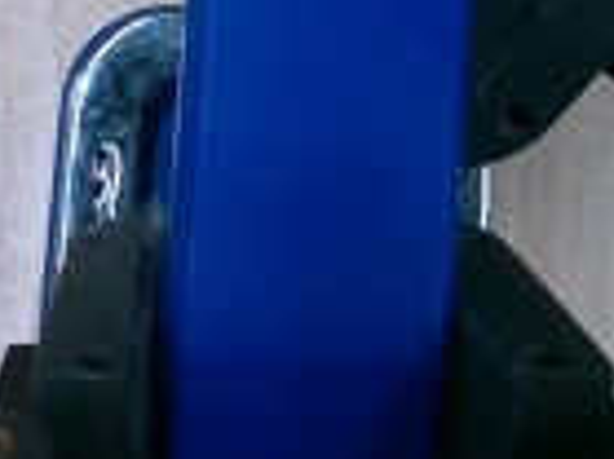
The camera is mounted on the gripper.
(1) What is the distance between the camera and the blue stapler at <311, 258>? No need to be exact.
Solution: Roughly 3 in.
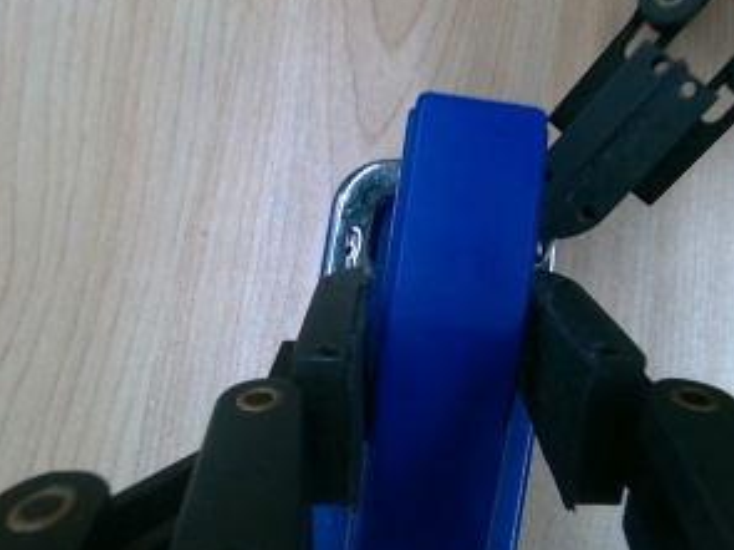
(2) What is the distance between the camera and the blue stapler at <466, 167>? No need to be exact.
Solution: Roughly 3 in.
